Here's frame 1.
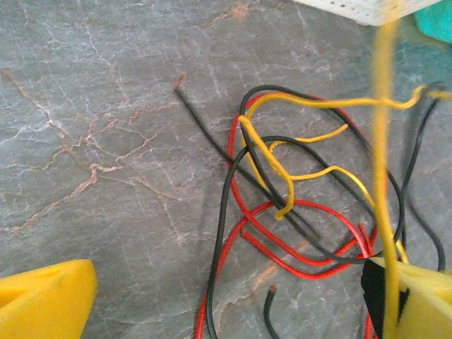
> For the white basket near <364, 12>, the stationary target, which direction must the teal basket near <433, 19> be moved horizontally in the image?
Left
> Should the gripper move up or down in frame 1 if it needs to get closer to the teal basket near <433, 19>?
Up
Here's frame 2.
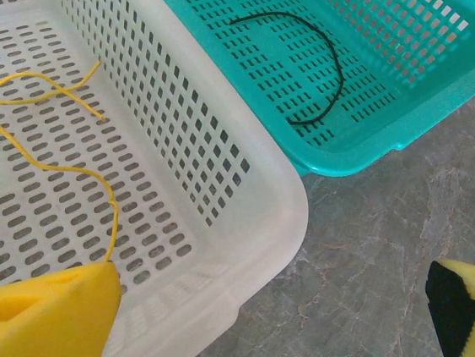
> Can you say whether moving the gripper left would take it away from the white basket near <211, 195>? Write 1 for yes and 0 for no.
0
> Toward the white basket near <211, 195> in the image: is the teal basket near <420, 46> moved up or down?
Down
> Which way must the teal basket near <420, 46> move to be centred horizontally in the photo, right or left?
Left
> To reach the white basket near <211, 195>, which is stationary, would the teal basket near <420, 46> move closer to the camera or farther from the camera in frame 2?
Closer
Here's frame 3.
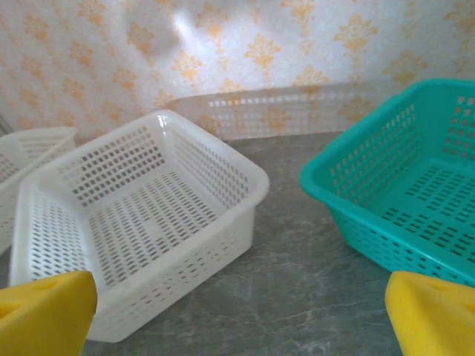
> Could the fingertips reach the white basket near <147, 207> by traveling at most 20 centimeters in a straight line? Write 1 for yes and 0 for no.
0
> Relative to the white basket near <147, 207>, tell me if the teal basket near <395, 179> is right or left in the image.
Right
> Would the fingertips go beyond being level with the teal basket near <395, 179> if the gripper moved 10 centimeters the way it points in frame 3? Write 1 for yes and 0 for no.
0
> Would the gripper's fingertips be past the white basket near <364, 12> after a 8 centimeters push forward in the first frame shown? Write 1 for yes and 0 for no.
0
